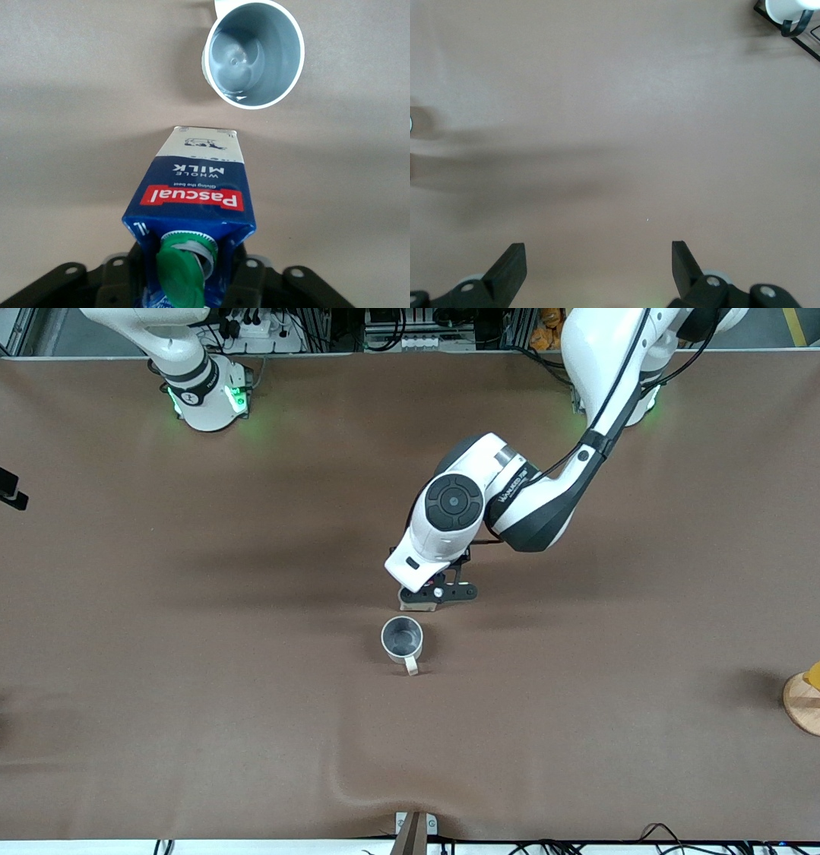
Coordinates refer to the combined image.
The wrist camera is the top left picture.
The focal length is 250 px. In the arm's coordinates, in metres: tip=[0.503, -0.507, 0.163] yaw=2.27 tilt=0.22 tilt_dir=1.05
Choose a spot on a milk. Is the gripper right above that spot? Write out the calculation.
Milk: at (194, 192)
Where the gripper would land: (189, 167)
Offset right in the picture ≈ 0.003 m
Offset up in the picture ≈ 0.046 m (measured in the arm's xy plane; from this camera angle, the point appears below the landing spot)
Picture right, in the arm's axes = (cos(yaw), sin(yaw)) = (cos(2.27), sin(2.27)) = (-0.644, 0.765)
Picture up, in the arm's axes = (-sin(yaw), cos(yaw)) = (-0.765, -0.644)
Move = offset right * picture right + offset up * picture up = 0.003 * (-0.644, 0.765) + 0.046 * (-0.765, -0.644) = (-0.037, -0.027) m
New position = tip + move = (0.503, -0.507) + (-0.037, -0.027) = (0.466, -0.534) m
Distance to move = sqrt((-0.037)^2 + (-0.027)^2) = 0.046 m
Lined up (within 0.02 m)? 0.046 >= 0.02, so no
